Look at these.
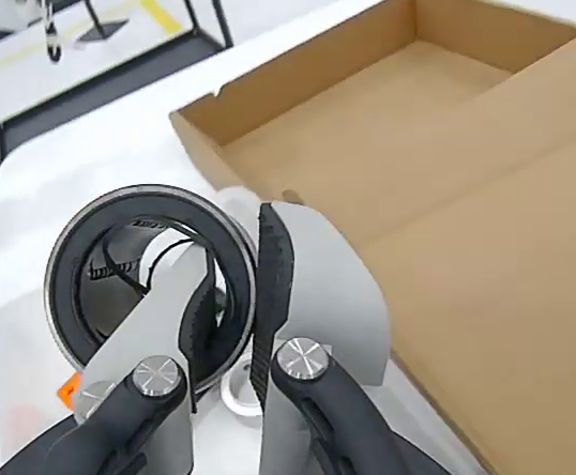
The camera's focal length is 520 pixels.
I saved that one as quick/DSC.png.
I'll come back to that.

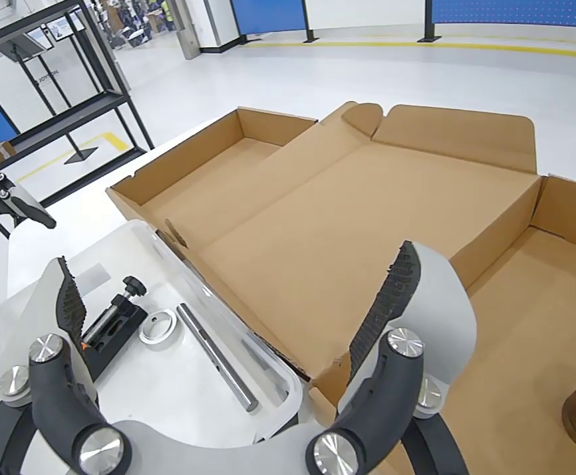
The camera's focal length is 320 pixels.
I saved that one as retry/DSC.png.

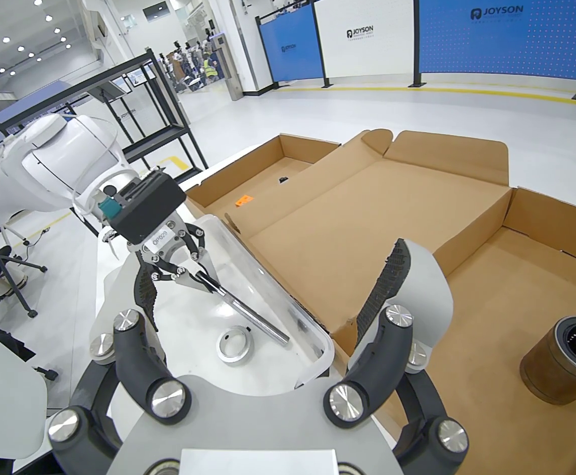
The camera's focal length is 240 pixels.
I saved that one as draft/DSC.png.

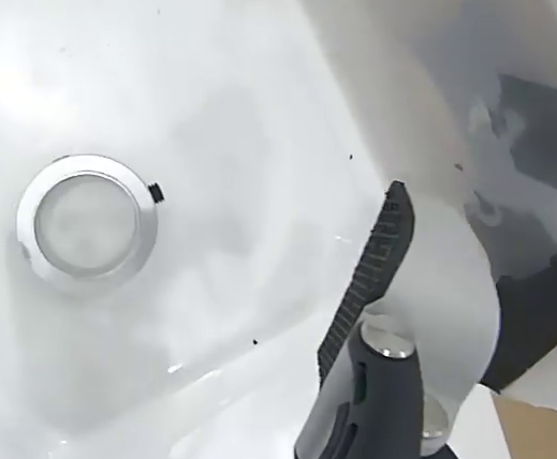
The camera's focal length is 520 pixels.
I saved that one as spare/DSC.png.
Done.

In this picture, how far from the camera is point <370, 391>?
82 mm
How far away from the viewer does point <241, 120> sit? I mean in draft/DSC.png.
3383 mm
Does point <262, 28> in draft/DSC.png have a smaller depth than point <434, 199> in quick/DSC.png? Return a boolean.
false
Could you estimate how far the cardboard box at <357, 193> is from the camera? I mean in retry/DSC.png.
398 mm
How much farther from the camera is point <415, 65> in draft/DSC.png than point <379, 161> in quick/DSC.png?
2168 mm
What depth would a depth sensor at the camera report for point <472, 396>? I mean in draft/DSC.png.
230 mm
